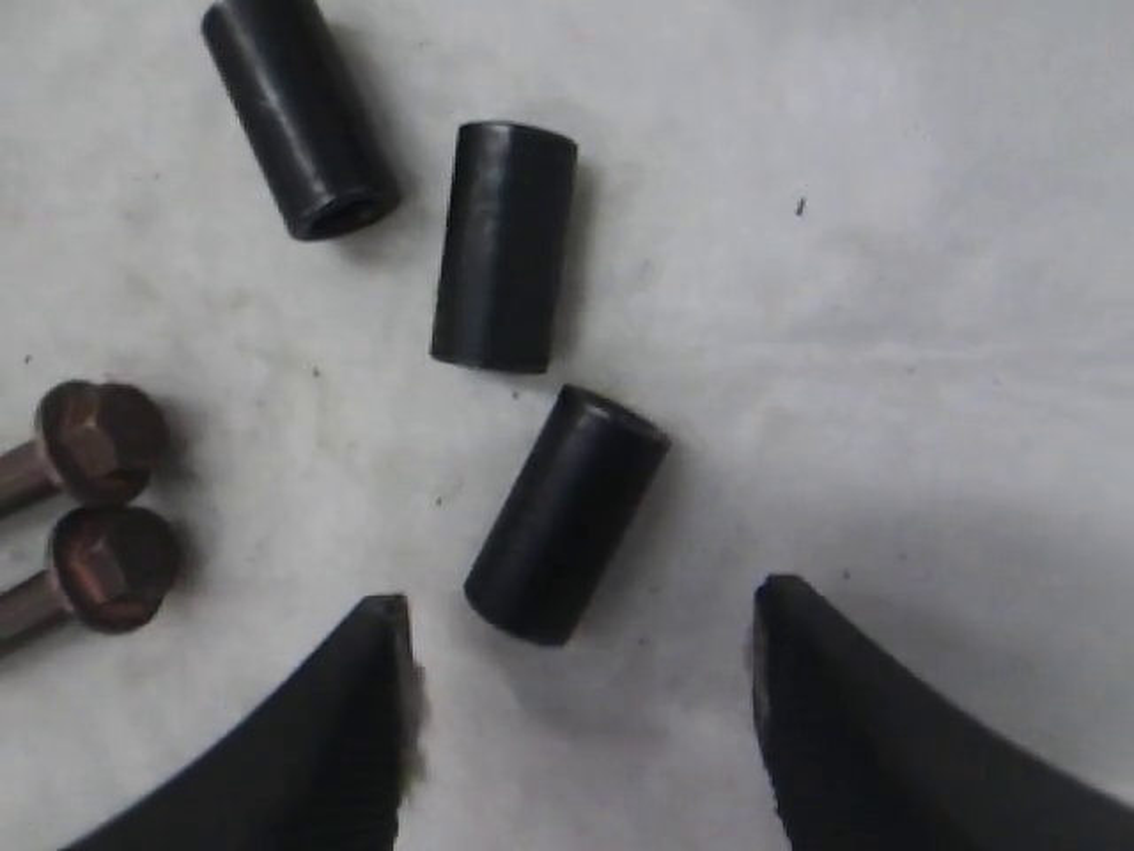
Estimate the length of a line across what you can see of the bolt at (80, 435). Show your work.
Actual span ≈ 1.8 cm
Edges: (76, 381), (87, 504)
Apparent span = √((87 − 76)² + (504 − 381)²) = 123 px
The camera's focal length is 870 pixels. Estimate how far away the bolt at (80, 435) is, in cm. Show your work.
Depth = focal length × actual span ÷ apparent span = 870 × 1.8 ÷ 123 = 12.7 cm
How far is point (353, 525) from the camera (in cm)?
13.3
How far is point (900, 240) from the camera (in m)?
0.124
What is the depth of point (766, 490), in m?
0.127
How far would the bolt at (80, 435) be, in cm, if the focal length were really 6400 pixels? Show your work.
Depth = focal length × actual span ÷ apparent span = 6400 × 1.8 ÷ 123 = 93.7 cm
